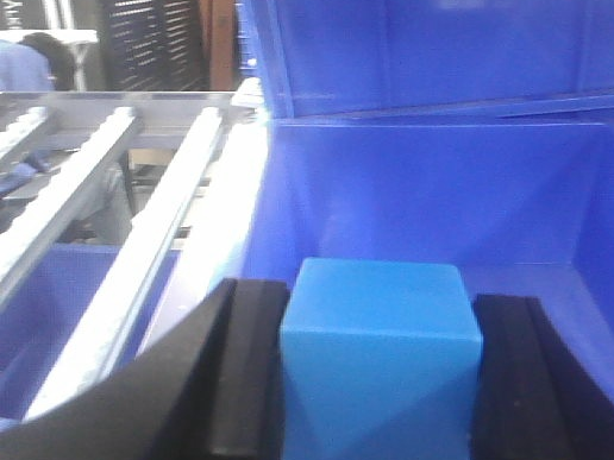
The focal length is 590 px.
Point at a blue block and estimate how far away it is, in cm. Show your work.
Position in the image: (382, 336)
Opposite edges: (285, 377), (475, 381)
Size in pixels = sqrt((475 - 285)^2 + (381 - 377)^2) = 190 px
True size ≈ 3.3 cm
Distance = focal length * true size / size in pixels = 590 * 3.3 / 190 = 10.2 cm
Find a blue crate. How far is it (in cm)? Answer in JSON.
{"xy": [387, 27], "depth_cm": 54.9}
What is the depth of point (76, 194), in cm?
80.6
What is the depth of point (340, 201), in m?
0.609
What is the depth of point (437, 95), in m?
0.587
